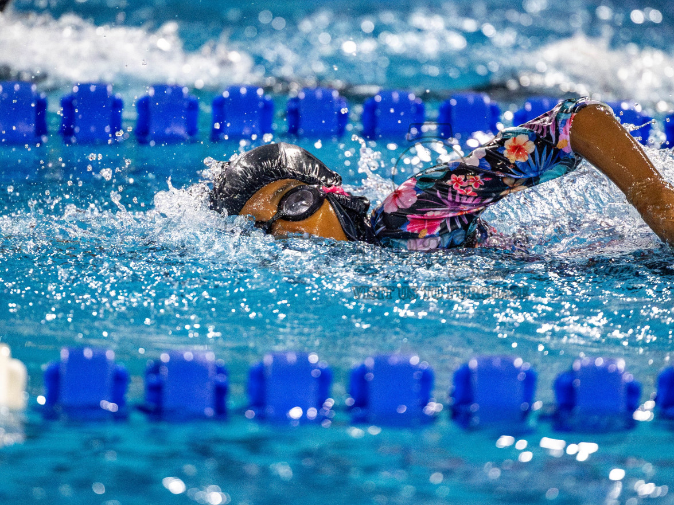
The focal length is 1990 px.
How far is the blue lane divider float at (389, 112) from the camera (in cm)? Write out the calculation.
Opposite edges: (362, 115), (424, 115)
Physical size: about 29.2 cm
Size in pixels = 424 - 362 = 62 px
Depth = focal length * physical size / size in pixels = 1990 * 29.2 / 62 = 937.2 cm
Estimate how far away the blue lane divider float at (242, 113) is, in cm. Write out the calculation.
Opposite edges: (212, 111), (273, 111)
Physical size: about 28.2 cm
Size in pixels = 273 - 212 = 61 px
Depth = focal length * physical size / size in pixels = 1990 * 28.2 / 61 = 920.0 cm
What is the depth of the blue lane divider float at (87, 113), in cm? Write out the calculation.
Opposite edges: (60, 113), (121, 113)
Physical size: about 27.7 cm
Size in pixels = 121 - 60 = 61 px
Depth = focal length * physical size / size in pixels = 1990 * 27.7 / 61 = 903.7 cm
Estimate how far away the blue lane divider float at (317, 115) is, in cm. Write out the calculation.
Opposite edges: (286, 112), (348, 112)
Physical size: about 28.6 cm
Size in pixels = 348 - 286 = 62 px
Depth = focal length * physical size / size in pixels = 1990 * 28.6 / 62 = 918.0 cm
